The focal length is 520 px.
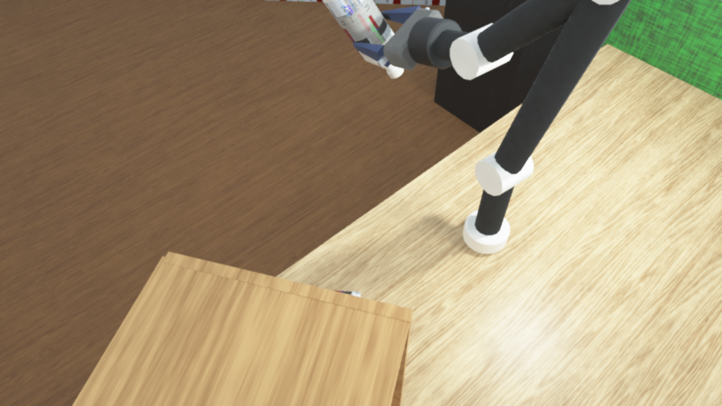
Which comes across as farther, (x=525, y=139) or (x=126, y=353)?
(x=525, y=139)

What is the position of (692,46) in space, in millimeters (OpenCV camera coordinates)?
(708, -334, 1114)

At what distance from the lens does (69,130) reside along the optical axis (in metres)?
2.380

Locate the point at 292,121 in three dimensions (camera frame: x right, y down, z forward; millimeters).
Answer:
(-316, -375, 2393)

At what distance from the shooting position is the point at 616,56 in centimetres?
122.9

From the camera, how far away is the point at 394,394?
67.2 centimetres

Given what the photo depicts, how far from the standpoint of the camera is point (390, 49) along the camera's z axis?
0.806 meters

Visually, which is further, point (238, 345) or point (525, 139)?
point (525, 139)

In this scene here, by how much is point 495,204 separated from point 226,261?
1.337 m

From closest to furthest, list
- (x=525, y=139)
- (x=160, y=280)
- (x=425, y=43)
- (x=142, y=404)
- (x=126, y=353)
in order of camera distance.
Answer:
1. (x=142, y=404)
2. (x=126, y=353)
3. (x=160, y=280)
4. (x=525, y=139)
5. (x=425, y=43)

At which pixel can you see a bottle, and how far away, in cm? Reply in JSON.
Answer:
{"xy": [363, 26], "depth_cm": 88.1}

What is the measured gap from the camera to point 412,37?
2.545ft

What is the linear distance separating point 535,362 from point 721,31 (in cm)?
80.1

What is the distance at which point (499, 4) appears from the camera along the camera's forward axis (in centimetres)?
186.3

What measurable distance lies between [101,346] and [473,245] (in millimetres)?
1403

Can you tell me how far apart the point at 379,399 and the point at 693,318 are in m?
0.612

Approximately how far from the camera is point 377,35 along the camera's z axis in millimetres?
898

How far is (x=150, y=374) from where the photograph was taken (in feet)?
1.564
